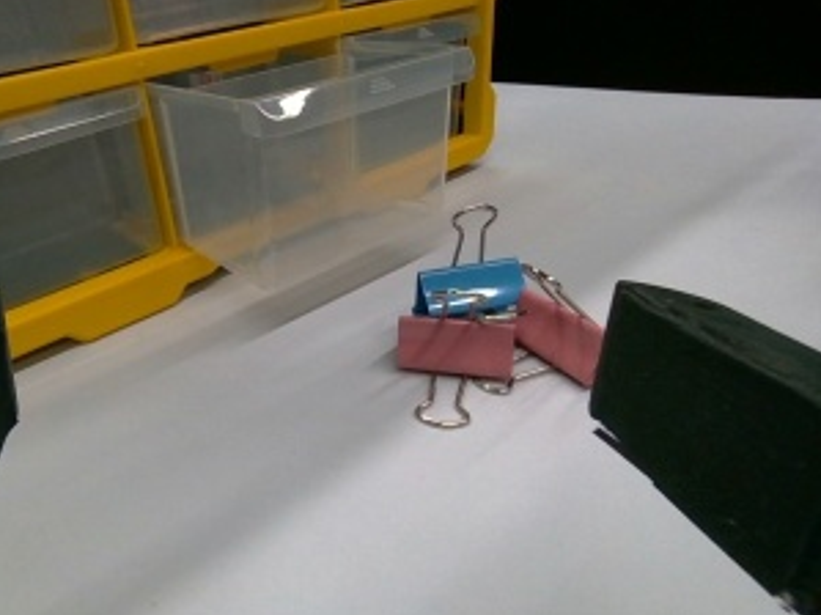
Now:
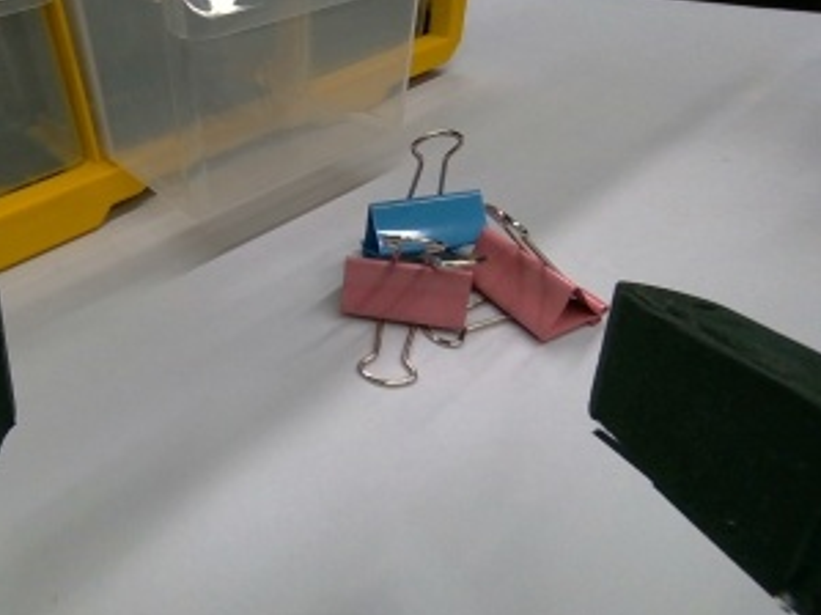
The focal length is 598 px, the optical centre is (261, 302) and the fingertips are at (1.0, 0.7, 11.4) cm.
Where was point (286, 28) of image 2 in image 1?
[336, 132]
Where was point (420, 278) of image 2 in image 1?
[467, 333]
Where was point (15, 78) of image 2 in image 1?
[109, 180]
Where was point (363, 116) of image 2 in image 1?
[408, 204]
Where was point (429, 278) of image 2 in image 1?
[476, 332]
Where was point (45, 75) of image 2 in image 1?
[133, 177]
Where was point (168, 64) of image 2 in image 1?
[244, 160]
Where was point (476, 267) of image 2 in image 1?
[518, 321]
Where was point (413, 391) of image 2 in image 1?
[467, 431]
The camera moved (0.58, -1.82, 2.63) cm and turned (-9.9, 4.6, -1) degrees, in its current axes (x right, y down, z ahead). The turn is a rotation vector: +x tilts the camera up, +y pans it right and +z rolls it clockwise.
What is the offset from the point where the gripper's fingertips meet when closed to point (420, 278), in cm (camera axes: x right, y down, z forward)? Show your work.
Same point in image 1: (467, 333)
Lens distortion: small
Corrected for the turn = (467, 333) rotated by (9.9, -4.6, 1) degrees = (416, 233)
Shift in y = 233 - 278 = -45 px
Pixels from centre = 233 - 302 = -69 px
Depth = (focal length · move down - pixels from centre · move ahead) / shift = (598 · (-1.82) - (-69) · 2.63) / (-45) = (-1088.36 - (-181.47)) / (-45) = -906.89 / (-45) = 20.2 cm
Right of the camera = (x - centre x) · depth / focal length = (420 - 261) · 20.2 / 598 = 5.4 cm
Down from the camera = (y - centre y) · depth / focal length = (278 - 302) · 20.2 / 598 = -0.8 cm
From the fingertips = (right, down, depth) - fingertips = (5.4, -0.8, 20.2) - (1.0, 0.7, 11.4) = (4.4, -1.5, 8.8) cm
Is that point where the fingertips would close? no
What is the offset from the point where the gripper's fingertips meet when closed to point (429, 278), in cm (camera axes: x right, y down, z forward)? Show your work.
Same point in image 1: (476, 332)
Lens distortion: small
Corrected for the turn = (476, 332) rotated by (9.9, -4.6, 1) degrees = (425, 232)
Shift in y = 232 - 278 = -46 px
Pixels from centre = 232 - 302 = -70 px
Depth = (focal length · move down - pixels from centre · move ahead) / shift = (598 · (-1.82) - (-70) · 2.63) / (-46) = (-1088.36 - (-184.1)) / (-46) = -904.26 / (-46) = 19.7 cm
Right of the camera = (x - centre x) · depth / focal length = (429 - 261) · 19.7 / 598 = 5.5 cm
Down from the camera = (y - centre y) · depth / focal length = (278 - 302) · 19.7 / 598 = -0.8 cm
From the fingertips = (right, down, depth) - fingertips = (5.5, -0.8, 19.7) - (1.0, 0.7, 11.4) = (4.5, -1.5, 8.3) cm
Is that point where the fingertips would close? no
